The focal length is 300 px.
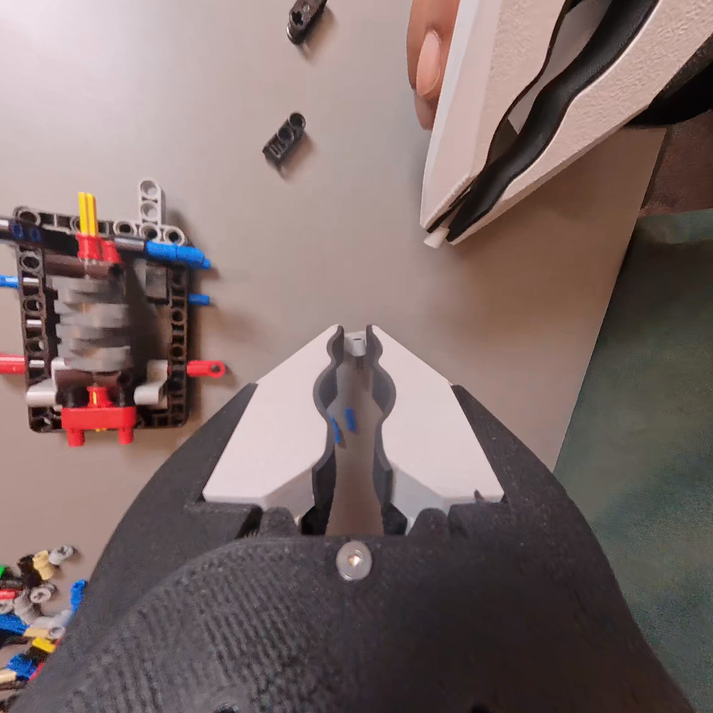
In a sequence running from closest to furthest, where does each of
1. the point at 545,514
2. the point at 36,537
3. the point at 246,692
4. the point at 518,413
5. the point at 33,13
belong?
the point at 246,692 < the point at 545,514 < the point at 33,13 < the point at 36,537 < the point at 518,413

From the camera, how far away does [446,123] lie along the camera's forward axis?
9.0 cm

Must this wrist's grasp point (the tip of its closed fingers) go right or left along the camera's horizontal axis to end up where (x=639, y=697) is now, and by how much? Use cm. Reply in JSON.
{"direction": "right", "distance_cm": 3.7}

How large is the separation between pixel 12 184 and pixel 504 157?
0.592 feet

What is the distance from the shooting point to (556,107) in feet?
0.286

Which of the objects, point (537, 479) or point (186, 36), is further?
point (186, 36)

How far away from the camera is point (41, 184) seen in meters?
0.115

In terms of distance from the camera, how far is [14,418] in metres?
0.128

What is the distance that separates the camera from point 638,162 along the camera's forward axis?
0.711ft

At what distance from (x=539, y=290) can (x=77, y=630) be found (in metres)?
0.257

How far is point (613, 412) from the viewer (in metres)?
0.219

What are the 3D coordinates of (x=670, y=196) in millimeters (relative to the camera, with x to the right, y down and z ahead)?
(1154, -589, 1099)

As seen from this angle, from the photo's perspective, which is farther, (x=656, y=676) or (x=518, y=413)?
(x=518, y=413)

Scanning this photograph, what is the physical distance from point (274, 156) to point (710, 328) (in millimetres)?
266

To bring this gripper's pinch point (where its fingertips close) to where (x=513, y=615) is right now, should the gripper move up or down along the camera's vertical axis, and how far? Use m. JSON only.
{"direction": "down", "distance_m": 0.053}

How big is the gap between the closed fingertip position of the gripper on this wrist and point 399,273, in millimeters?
47

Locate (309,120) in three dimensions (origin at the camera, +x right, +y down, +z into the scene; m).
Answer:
(-0.022, -0.111, 0.141)

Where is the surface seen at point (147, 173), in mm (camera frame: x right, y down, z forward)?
(-87, -76, 125)

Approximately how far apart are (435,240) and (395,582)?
0.359 feet

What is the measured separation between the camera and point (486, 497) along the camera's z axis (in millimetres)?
64

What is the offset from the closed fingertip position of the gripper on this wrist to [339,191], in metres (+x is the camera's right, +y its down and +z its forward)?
(-0.009, -0.070, 0.000)

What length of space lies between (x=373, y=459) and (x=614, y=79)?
191mm

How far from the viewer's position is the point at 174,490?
2.54 inches

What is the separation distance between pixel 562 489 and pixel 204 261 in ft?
0.494

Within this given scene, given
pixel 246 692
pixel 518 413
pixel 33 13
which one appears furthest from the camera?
pixel 518 413

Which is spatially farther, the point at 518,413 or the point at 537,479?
the point at 518,413

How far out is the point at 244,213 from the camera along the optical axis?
14.1cm
